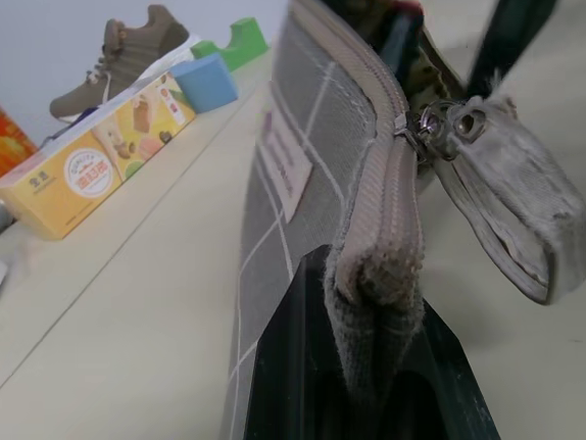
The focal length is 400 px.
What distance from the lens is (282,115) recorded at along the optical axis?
0.153 meters

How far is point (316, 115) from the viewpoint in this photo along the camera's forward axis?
4.93 inches

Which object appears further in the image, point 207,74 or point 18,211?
point 207,74

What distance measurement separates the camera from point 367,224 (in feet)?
0.202

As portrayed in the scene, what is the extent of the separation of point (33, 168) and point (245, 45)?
373 mm

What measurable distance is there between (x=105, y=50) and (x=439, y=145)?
72.6cm

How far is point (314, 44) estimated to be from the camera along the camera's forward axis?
0.402 ft

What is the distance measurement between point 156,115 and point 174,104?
2.9cm

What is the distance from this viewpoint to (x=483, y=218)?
0.265 feet

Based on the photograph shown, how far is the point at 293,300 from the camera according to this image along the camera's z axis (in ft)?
0.229

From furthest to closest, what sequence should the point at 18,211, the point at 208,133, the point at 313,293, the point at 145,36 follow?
the point at 145,36, the point at 208,133, the point at 18,211, the point at 313,293

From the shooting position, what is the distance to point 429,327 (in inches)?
2.62

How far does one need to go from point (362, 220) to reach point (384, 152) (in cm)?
1.9

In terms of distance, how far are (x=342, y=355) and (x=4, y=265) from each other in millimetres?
399

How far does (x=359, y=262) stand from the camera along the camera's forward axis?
2.24 inches

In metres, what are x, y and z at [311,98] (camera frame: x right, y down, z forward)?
(0.006, -0.038, 0.128)

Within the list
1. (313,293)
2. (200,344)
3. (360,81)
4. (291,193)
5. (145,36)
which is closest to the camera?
(313,293)

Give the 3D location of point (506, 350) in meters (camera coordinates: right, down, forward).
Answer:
(0.064, 0.039, 0.118)

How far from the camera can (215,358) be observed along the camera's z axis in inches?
6.58

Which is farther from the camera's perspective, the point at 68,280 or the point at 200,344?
the point at 68,280

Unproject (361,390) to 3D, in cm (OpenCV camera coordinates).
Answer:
(1.1, 2.7, 6.2)

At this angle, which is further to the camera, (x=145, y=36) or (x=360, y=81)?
(x=145, y=36)

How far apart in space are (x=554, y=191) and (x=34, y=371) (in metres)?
0.266
